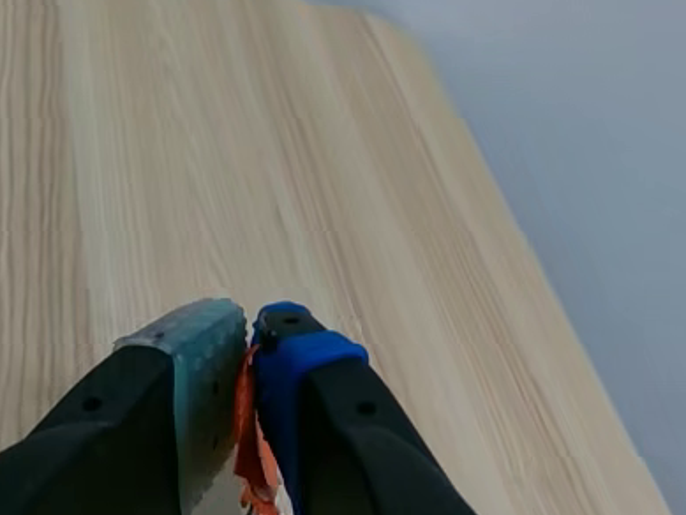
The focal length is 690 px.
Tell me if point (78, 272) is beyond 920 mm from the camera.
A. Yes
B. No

B.

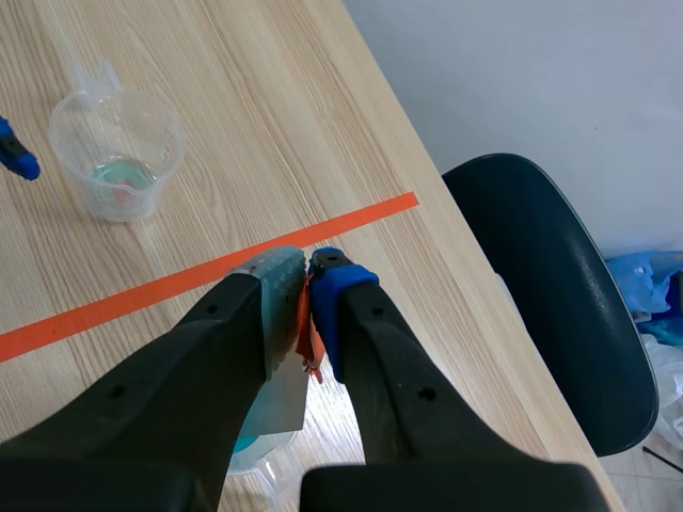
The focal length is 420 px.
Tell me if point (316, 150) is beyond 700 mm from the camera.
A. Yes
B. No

B.

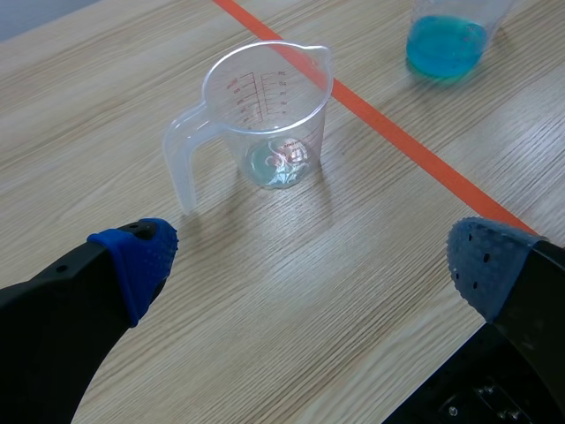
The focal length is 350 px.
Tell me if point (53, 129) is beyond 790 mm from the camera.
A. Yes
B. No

B.

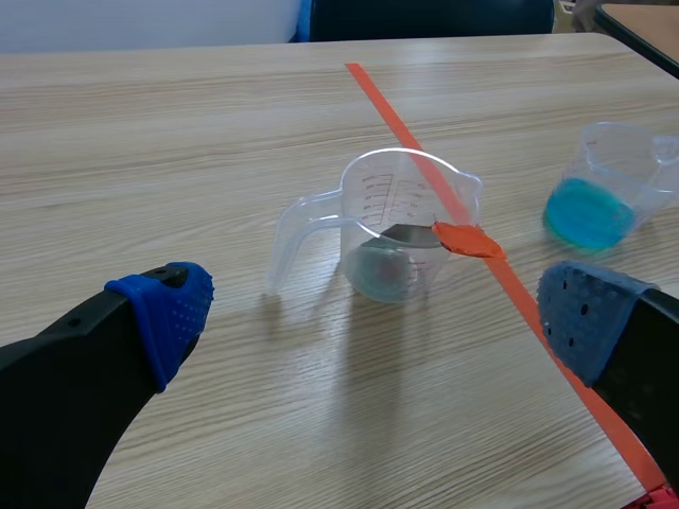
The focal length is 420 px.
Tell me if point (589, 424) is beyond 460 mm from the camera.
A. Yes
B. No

B.

